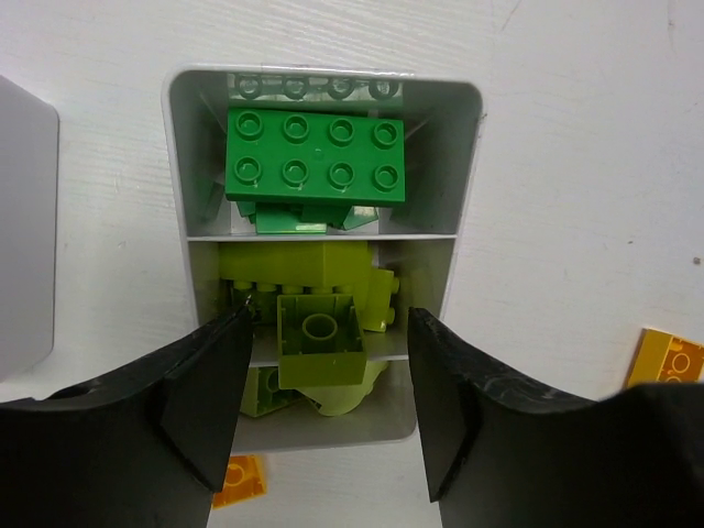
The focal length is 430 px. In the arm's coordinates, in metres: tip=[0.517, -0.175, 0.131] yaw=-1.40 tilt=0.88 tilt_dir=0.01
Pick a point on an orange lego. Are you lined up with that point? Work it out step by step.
Orange lego: pixel (245, 481)
Where the gripper would land, going straight down: (320, 309)
Error right in the image ≈ -0.033 m
Error up in the image ≈ -0.108 m
Image right, in the arm's axes = (cos(yaw), sin(yaw)) = (cos(-1.40), sin(-1.40)) = (0.170, -0.985)
Image up, in the arm's axes = (-sin(yaw), cos(yaw)) = (0.985, 0.170)
Move = error right × image right + error up × image up = -0.033 × (0.170, -0.985) + (-0.108) × (0.985, 0.170) = (-0.112, 0.014) m
Goal = tip + move = (0.517, -0.175) + (-0.112, 0.014) = (0.405, -0.161) m
Distance to move = √((-0.112)² + 0.014²) = 0.113 m
Lined up (within 0.02 m)? 0.113 ≥ 0.02, so no
